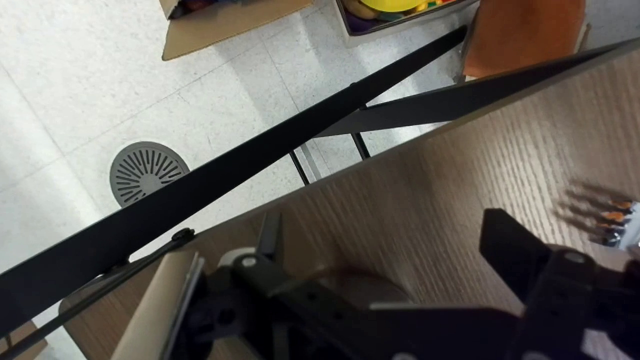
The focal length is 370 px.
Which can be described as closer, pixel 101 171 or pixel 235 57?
pixel 235 57

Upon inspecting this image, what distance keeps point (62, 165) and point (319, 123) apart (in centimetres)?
91.4

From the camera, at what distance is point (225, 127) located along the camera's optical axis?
3.077 ft

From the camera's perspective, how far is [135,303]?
0.767ft

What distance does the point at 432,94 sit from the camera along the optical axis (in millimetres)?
335

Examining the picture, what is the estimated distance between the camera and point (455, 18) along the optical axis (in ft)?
2.743

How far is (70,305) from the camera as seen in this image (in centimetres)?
23.2

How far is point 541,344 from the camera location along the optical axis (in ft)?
0.241

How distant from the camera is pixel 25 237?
1043 mm

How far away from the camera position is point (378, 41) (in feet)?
2.838

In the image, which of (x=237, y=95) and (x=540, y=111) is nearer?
(x=540, y=111)

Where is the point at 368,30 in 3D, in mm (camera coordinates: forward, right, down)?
(678, 88, -280)

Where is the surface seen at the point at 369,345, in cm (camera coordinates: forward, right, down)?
(7.3, 1.0, 3.3)

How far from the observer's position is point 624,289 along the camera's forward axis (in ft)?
0.365

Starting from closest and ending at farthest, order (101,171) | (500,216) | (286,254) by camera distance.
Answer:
(500,216) → (286,254) → (101,171)

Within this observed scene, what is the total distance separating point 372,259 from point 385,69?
35.0 cm

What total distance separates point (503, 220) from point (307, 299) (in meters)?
0.095

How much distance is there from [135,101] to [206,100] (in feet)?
0.581

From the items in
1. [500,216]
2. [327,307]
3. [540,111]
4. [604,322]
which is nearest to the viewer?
[327,307]

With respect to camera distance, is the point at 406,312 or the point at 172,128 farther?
the point at 172,128

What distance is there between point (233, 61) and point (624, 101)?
84.0 cm

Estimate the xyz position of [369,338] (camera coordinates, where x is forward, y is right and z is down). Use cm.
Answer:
(7.5, 1.0, 3.2)

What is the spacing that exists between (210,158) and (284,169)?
0.195 meters
